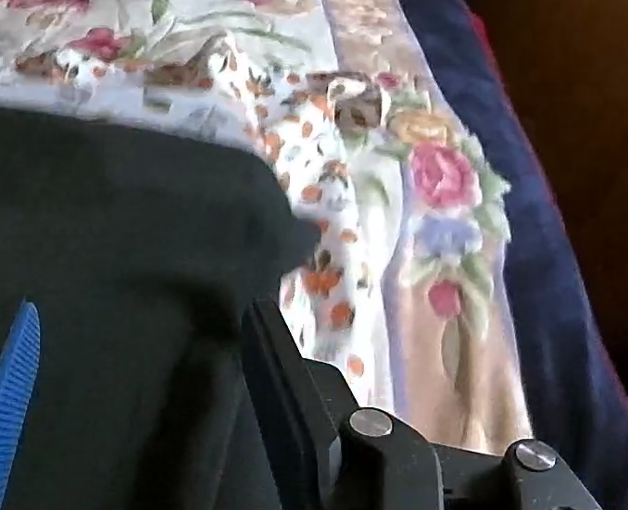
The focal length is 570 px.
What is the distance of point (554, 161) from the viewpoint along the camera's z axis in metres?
1.50

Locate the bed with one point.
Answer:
(163, 3)

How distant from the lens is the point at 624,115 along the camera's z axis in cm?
121.2

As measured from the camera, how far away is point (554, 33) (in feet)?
4.74

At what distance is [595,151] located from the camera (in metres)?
1.34

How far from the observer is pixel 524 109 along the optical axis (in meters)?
1.61

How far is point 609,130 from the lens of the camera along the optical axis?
1.27 meters

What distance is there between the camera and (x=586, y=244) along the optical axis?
1.39 meters
